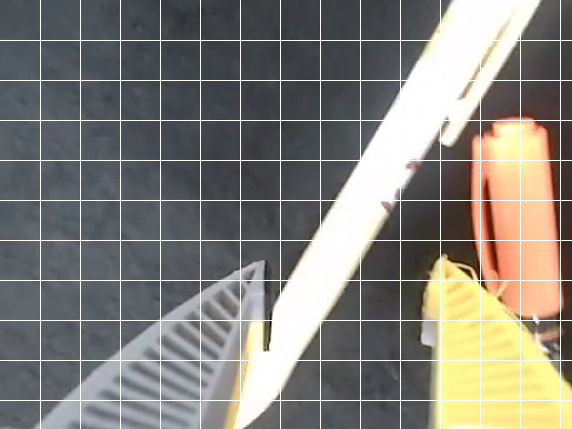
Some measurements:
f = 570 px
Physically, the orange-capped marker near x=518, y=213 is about 50 mm in length.
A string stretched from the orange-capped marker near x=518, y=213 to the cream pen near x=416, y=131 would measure 30 mm.
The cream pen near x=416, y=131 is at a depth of 134 mm.
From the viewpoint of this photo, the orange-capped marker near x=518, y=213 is 132 mm away.
